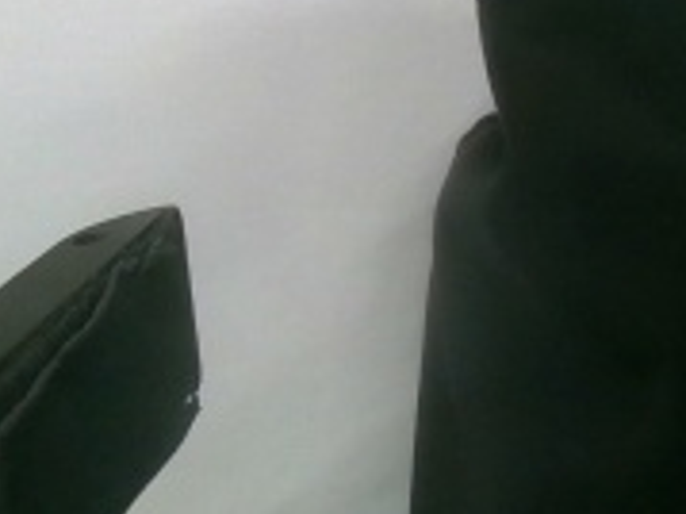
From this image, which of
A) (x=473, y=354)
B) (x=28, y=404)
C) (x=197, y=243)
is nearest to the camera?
(x=28, y=404)

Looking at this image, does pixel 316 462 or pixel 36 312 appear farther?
pixel 316 462

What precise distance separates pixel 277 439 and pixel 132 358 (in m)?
0.084

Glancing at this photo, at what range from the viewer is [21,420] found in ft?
0.226

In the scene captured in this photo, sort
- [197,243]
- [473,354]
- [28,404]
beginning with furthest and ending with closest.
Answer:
[197,243]
[473,354]
[28,404]

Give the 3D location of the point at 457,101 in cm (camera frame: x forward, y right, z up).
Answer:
(20.8, 2.9, 3.9)

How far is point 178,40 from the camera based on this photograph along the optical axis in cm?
21.4

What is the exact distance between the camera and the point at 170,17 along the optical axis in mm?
217

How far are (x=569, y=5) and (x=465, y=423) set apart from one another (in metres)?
0.081

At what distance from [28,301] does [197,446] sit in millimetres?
92

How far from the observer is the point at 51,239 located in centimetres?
18.6

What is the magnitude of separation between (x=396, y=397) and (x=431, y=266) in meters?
0.029

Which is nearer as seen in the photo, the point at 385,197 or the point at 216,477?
the point at 216,477

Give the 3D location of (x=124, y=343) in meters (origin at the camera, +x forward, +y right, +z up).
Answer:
(0.084, -0.020, -0.008)

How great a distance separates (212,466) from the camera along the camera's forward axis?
6.43 inches

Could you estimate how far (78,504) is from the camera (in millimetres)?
77

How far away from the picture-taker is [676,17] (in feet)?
0.469

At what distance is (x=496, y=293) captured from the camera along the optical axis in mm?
162

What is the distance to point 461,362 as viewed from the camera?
162mm

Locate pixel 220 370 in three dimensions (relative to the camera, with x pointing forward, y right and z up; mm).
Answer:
(172, -23, -22)

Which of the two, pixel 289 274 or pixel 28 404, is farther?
pixel 289 274

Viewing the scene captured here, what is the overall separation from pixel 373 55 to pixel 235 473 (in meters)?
0.109
